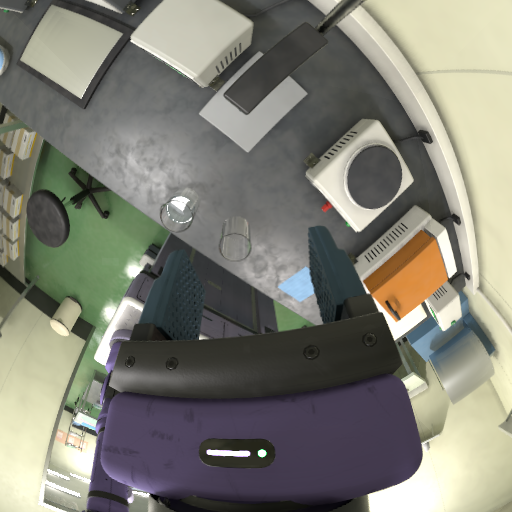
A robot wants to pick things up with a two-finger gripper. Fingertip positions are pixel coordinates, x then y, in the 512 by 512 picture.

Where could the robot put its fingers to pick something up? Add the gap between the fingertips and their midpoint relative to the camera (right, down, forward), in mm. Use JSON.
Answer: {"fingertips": [[172, 190], [201, 210]], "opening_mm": 75, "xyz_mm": [-143, -115, 440]}

